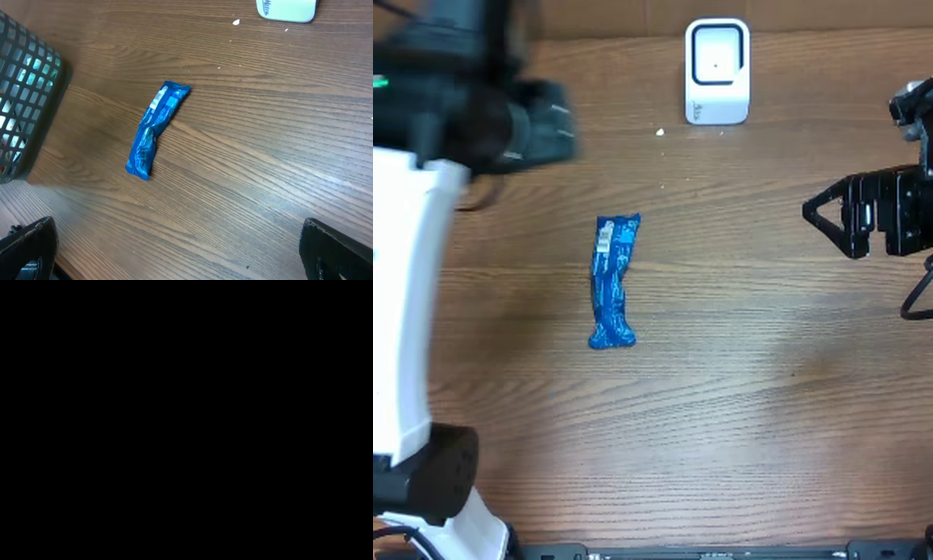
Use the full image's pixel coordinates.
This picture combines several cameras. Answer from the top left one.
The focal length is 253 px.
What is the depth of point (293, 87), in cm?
38.2
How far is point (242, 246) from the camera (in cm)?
36.7
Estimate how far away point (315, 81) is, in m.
0.37
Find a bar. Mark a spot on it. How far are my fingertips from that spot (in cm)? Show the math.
Where the fingertips would meet: pixel (176, 231), depth ≈ 9.5 cm
Bar: pixel (155, 128), depth ≈ 45.2 cm
Ahead = object depth - fingertip depth = 45.2 - 9.5 = 35.7 cm
Right of the fingertips ≈ -3.9 cm
Down from the fingertips ≈ -5.3 cm
Straight-line distance = √(ahead² + right² + down²) = √(35.7² + (-3.9)² + (-5.3)²) = 36.3 cm
